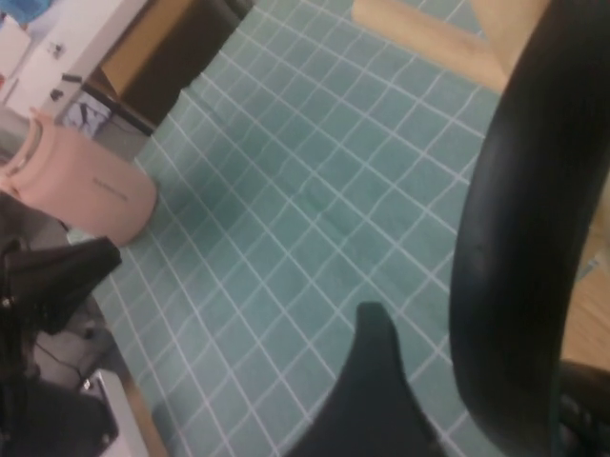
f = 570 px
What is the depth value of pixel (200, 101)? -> 85.8 cm
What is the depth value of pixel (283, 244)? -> 61.4 cm
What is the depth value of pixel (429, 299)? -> 48.1 cm
